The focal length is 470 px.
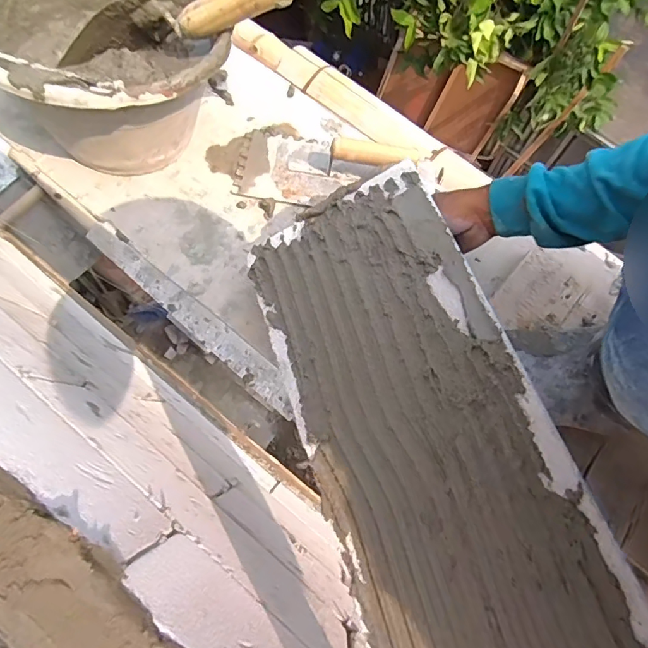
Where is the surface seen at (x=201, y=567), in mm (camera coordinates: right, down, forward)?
(-145, 288, 575)

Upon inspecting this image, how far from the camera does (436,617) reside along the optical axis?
34.7 cm

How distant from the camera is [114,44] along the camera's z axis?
51.3 centimetres

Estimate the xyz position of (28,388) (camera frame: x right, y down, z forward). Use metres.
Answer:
(-0.404, 0.086, 0.663)

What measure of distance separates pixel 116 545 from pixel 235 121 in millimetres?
525

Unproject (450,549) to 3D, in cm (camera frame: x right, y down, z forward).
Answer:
(9.5, 16.7, 35.2)

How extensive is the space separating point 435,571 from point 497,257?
0.392 meters

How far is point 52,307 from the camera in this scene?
117.8cm

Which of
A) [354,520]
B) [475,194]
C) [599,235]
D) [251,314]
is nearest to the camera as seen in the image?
[354,520]

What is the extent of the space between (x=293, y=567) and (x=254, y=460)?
565 mm

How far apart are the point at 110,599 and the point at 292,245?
35.0cm

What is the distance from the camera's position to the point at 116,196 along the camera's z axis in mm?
564

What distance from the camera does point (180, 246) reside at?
0.558 m

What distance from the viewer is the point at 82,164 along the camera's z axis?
0.564 meters

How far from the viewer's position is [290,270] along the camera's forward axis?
18.41 inches

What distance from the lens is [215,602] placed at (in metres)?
0.525

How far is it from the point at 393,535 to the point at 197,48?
0.530 metres

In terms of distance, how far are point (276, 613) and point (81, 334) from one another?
0.855 metres

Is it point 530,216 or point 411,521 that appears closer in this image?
point 411,521

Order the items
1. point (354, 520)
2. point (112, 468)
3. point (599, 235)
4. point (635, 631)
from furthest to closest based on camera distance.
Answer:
point (112, 468), point (599, 235), point (354, 520), point (635, 631)

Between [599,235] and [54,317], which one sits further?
[54,317]

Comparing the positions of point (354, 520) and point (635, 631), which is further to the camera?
point (354, 520)

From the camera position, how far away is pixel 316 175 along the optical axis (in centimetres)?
61.0
